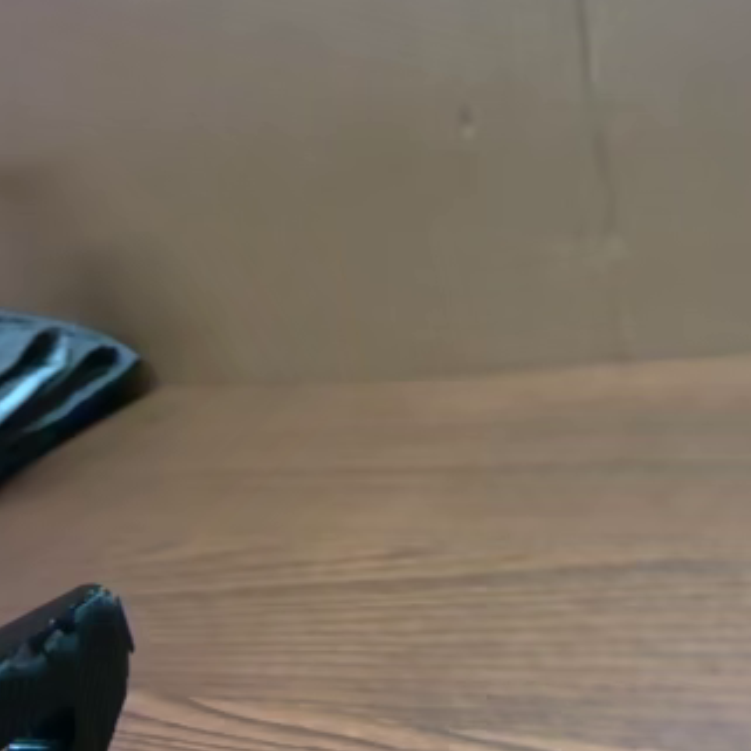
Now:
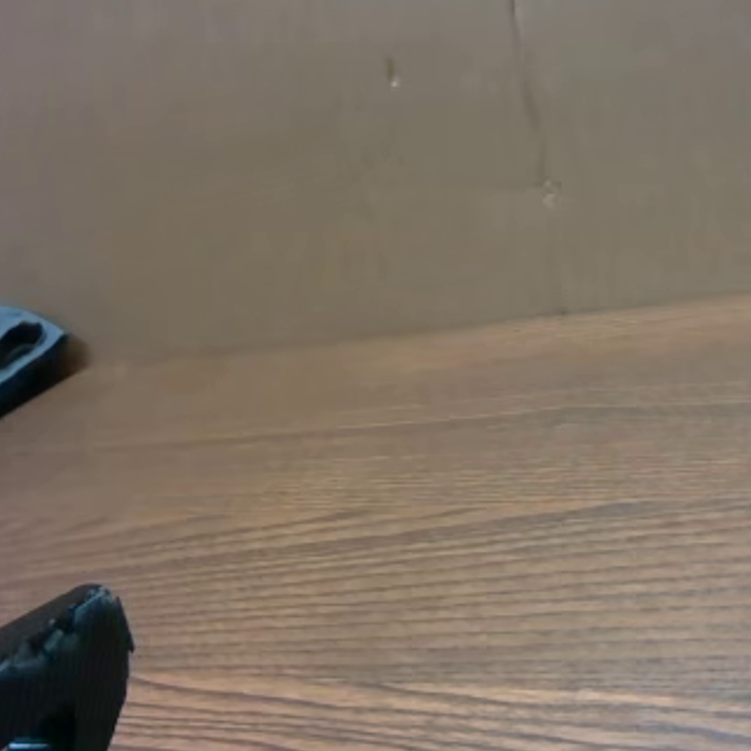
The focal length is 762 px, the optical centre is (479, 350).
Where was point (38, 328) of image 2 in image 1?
[115, 352]
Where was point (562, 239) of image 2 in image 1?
[627, 288]
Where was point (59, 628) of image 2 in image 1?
on the gripper
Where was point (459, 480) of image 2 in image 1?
[520, 526]
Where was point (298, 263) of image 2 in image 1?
[365, 300]
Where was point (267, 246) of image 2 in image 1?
[337, 283]
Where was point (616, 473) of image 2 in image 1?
[678, 528]
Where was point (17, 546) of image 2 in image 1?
[90, 565]
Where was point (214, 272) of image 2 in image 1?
[284, 306]
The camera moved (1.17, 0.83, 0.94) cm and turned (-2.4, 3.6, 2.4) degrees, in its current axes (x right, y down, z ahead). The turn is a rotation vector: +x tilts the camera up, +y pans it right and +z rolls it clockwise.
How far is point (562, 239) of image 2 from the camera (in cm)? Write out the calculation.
In image 1: (627, 288)
Lens distortion: small
Without the rotation = (627, 288) rotated by (2.4, -3.6, -2.4) degrees = (575, 251)
Shift in x = 575 - 562 = 13 px
Pixels from centre = 575 - 479 = 96 px
Depth = (focal length * move right - pixels from centre * move ahead) / shift = (762 * 1.17 - 96 * 0.94) / 13 = (891.54 - 90.24) / 13 = 801.3 / 13 = 61.6 cm
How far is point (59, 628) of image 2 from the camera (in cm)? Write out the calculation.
In image 1: it moves with the camera, so can't triangulate
Depth ≈ 8.0 cm
